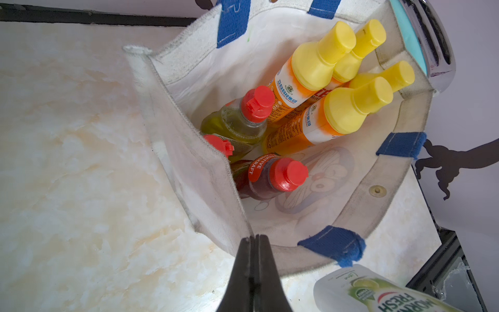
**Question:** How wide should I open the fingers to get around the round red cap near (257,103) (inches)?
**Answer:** 1.2 inches.

